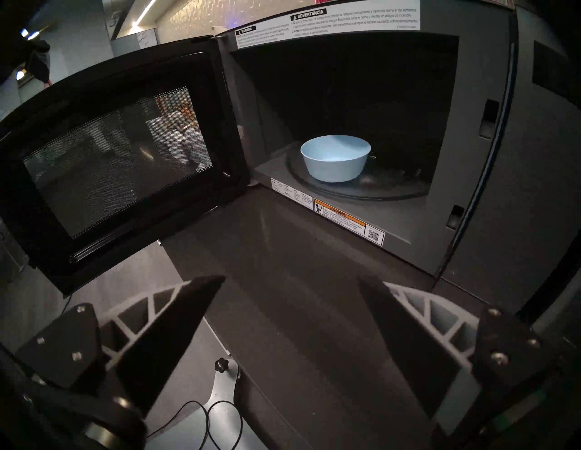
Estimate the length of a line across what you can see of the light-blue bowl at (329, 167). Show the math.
True size ≈ 10.0 cm
Opposite edges: (303, 158), (366, 158)
Size in the image = 366 - 303 = 63 px
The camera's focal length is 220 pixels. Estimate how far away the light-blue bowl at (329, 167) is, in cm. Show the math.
Depth = focal length · true size / size in the image = 220 · 10.0 / 63 = 34.9 cm
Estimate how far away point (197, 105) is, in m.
0.358
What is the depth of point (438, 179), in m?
0.207
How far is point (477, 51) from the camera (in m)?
0.123
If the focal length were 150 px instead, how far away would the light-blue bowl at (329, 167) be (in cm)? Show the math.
Depth = focal length · true size / size in the image = 150 · 10.0 / 63 = 23.8 cm
